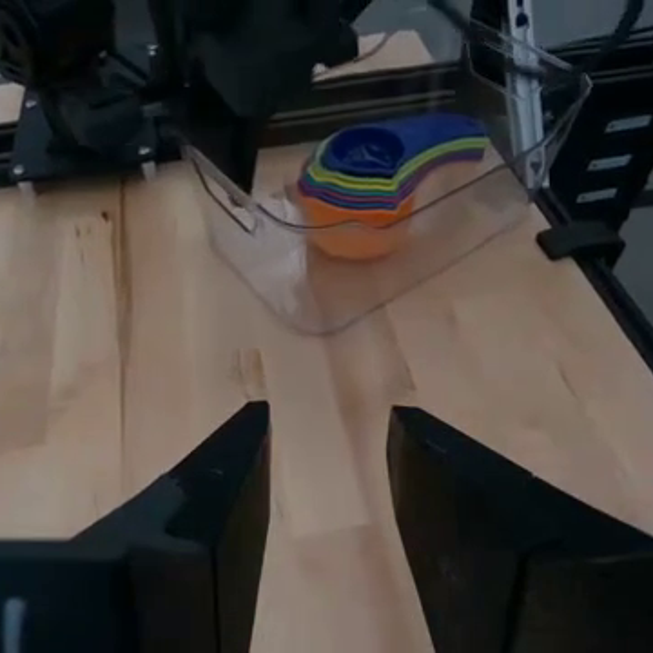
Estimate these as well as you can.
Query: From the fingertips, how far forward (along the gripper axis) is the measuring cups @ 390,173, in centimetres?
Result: approx. 31.8cm
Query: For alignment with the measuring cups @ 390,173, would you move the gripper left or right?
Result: right
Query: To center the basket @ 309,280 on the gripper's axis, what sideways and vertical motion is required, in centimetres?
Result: right 0.6cm, down 5.7cm
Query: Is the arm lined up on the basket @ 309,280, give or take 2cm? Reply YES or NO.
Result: NO
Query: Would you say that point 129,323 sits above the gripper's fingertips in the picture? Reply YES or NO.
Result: YES
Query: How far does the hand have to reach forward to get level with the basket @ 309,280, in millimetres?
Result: approx. 326mm
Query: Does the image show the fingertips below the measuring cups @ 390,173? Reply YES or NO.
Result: YES
